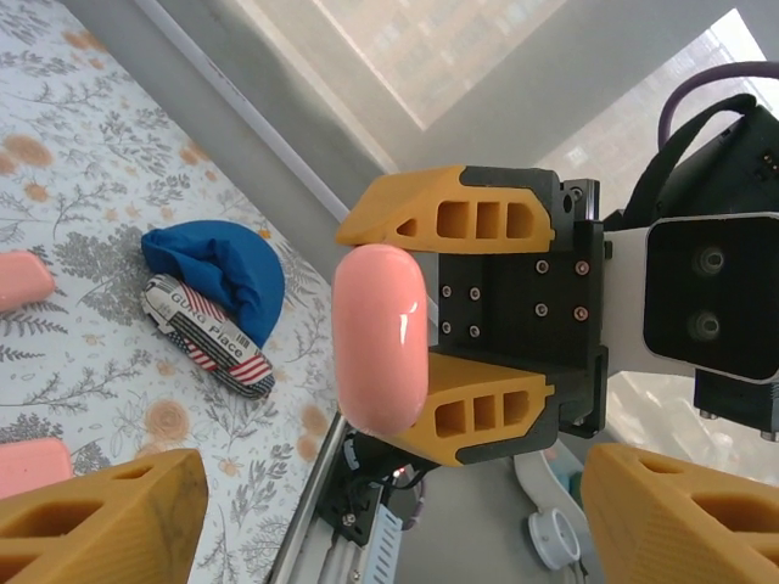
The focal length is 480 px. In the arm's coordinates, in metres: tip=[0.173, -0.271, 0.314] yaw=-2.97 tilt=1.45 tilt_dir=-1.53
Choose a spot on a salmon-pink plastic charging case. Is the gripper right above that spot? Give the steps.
Salmon-pink plastic charging case: pixel (26, 279)
Where the gripper would land: below the picture
Gap right in the picture ≈ -0.109 m
Gap up in the picture ≈ 0.247 m
Picture right, in the arm's axes = (cos(yaw), sin(yaw)) = (cos(-2.97), sin(-2.97)) = (-0.985, -0.171)
Picture up, in the arm's axes = (-sin(yaw), cos(yaw)) = (0.171, -0.985)
Move = gap right × picture right + gap up × picture up = -0.109 × (-0.985, -0.171) + 0.247 × (0.171, -0.985) = (0.150, -0.225) m
Target = tip + move = (0.173, -0.271) + (0.150, -0.225) = (0.323, -0.496) m
Length of the move = √(0.150² + (-0.225)²) = 0.270 m
Lined up (within 0.02 m)? 0.270 ≥ 0.02, so no
